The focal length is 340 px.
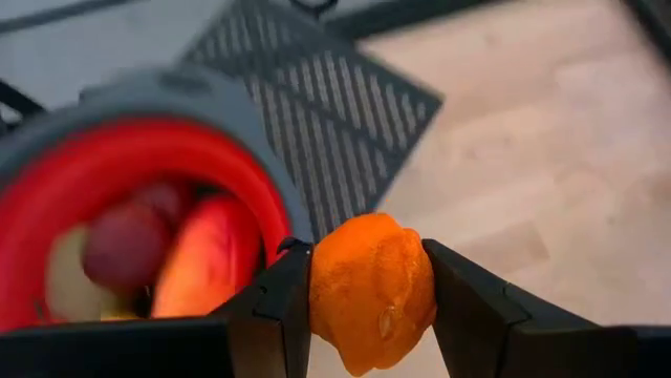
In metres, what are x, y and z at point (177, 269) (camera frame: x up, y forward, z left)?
(-0.044, 0.194, 0.092)

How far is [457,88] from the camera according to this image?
1.501 ft

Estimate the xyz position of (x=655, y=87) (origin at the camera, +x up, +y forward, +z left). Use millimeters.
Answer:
(146, 468, -442)

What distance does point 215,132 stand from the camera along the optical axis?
20.2cm

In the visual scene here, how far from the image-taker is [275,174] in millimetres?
187

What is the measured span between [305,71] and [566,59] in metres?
0.402

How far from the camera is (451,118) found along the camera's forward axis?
44.6cm

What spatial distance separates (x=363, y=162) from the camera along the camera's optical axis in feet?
0.923

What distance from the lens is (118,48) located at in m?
0.496

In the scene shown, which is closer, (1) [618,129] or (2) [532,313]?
(2) [532,313]

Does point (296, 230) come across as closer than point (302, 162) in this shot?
Yes

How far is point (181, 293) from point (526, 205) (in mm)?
397

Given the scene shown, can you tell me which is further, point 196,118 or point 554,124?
point 554,124

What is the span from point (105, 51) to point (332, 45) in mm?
391

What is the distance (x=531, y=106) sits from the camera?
17.89 inches

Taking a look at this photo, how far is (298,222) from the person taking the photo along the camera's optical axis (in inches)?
7.18

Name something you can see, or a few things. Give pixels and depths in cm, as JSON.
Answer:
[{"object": "red bowl", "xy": [115, 167], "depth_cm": 22.3}, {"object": "dark red ball", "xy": [125, 247], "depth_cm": 18.3}]

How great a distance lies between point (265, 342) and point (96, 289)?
7.72 inches
